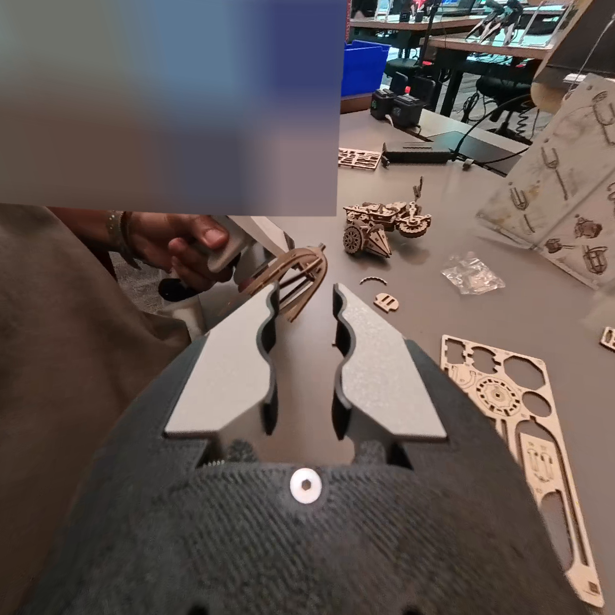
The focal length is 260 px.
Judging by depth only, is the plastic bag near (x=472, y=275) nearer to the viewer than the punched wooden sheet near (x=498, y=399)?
No

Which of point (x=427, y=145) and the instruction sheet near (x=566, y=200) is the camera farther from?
Point (x=427, y=145) is the more distant one.

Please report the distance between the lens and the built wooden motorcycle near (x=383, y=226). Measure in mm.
The built wooden motorcycle near (x=383, y=226) sits about 335mm away.

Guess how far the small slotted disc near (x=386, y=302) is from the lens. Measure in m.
0.29m or so.

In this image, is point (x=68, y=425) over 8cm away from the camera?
Yes

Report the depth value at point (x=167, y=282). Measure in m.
0.25m from the camera.

